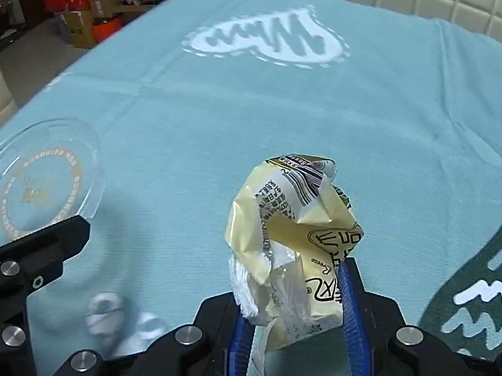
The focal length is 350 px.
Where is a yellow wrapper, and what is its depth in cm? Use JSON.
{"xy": [292, 229], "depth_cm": 9.8}
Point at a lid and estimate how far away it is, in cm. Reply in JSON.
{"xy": [40, 178], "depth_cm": 14.0}
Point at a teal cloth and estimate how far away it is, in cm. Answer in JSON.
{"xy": [434, 119], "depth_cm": 25.4}
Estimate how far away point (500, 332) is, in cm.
14.7
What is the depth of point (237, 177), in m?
0.211
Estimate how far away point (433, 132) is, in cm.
24.4
